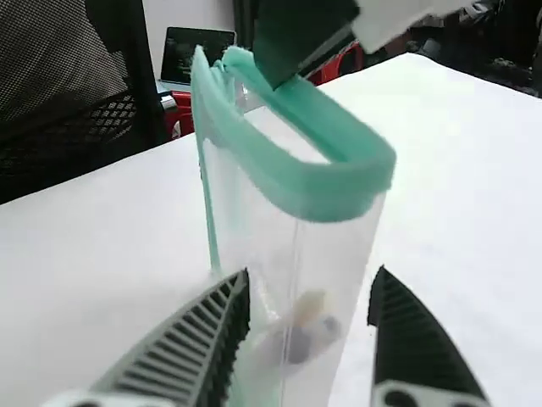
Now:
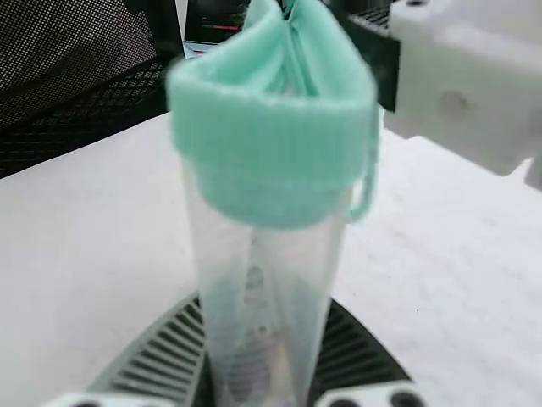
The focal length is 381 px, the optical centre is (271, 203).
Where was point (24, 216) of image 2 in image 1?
[22, 265]
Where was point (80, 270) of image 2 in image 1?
[73, 315]
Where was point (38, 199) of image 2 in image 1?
[36, 249]
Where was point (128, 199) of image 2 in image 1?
[121, 248]
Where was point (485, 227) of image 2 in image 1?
[445, 271]
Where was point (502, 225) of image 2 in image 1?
[459, 269]
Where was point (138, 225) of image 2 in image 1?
[130, 272]
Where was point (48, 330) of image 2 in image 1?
[42, 372]
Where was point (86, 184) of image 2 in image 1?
[82, 234]
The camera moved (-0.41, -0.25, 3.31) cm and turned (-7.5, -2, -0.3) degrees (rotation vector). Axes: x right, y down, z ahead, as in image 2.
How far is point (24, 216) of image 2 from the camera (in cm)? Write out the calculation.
Same point in image 1: (22, 265)
Lens distortion: small
Corrected for the turn = (22, 265) rotated by (7.5, 2, 0.3) degrees = (43, 213)
Disparity in x = 43 - 24 = 19 px
Pixels from centre = 43 - 271 = -228 px
Depth = (focal length * move right - pixels from centre * move ahead) / disparity = (381 * (-0.41) - (-228) * 3.31) / 19 = (-156.21 - (-754.68)) / 19 = 598.47 / 19 = 31.5 cm
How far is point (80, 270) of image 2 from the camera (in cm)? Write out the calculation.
Same point in image 1: (73, 315)
Lens distortion: small
Corrected for the turn = (73, 315) rotated by (7.5, 2, 0.3) degrees = (95, 260)
Disparity in x = 95 - 80 = 15 px
Pixels from centre = 95 - 271 = -176 px
Depth = (focal length * move right - pixels from centre * move ahead) / disparity = (381 * (-0.41) - (-176) * 3.31) / 15 = (-156.21 - (-582.56)) / 15 = 426.35 / 15 = 28.4 cm
